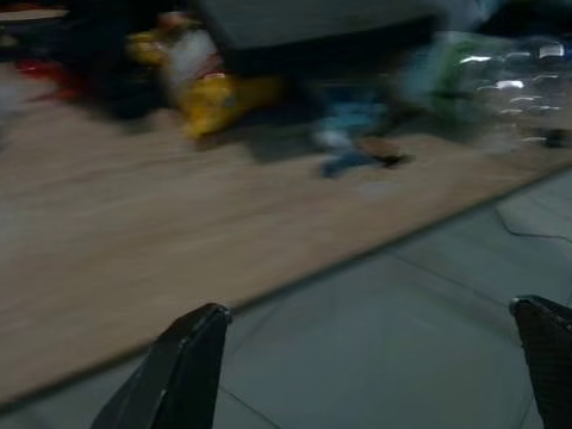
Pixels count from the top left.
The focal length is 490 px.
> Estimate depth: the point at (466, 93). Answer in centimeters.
33.4
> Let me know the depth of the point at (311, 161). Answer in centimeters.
32.5
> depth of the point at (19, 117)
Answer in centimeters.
36.7
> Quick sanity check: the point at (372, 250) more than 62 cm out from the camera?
no
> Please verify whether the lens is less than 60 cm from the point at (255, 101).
yes
